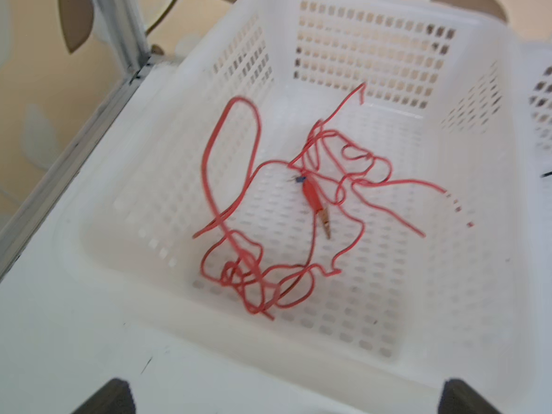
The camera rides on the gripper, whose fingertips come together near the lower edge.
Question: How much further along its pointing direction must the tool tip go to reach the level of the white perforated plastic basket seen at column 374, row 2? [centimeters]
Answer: 31.6

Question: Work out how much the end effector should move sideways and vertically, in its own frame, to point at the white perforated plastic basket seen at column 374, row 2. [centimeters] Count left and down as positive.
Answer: -9.3, -12.9

